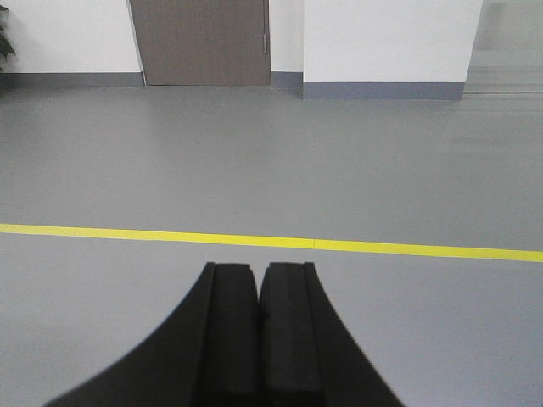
(1) Say the depth of the spot at x=392, y=367. (Unit: centimeters) Don't use digits.
Solution: One hundred five centimetres
(2) Compute the depth of the spot at x=59, y=360 in camera coordinates. (Unit: centimeters) Don't use digits.
Solution: One hundred twelve centimetres
(3) what's the real distance the spot at x=78, y=365 to the spot at x=527, y=359
(Unit: centimeters) Don't use digits.
Solution: One hundred fifteen centimetres
(4) So which is further, the spot at x=161, y=337 or the spot at x=527, y=359?
Solution: The spot at x=527, y=359
(5) Estimate the real-world distance between the spot at x=392, y=367 and the spot at x=131, y=244. (Unit: centimeters) Don't use digits.
Solution: Ninety-six centimetres
(6) Give me the range from the camera to the spot at x=78, y=365. (Unit: centimeters) Don't use digits.
Solution: One hundred eleven centimetres
(7) Calculate the distance from the spot at x=161, y=337 to the spot at x=290, y=44. (Unit: centimeters) Don't use digits.
Solution: Two hundred eighty-seven centimetres
(8) Estimate the camera's range to the spot at x=131, y=244. (Unit: centimeters) Don't use digits.
Solution: One hundred fifty-three centimetres
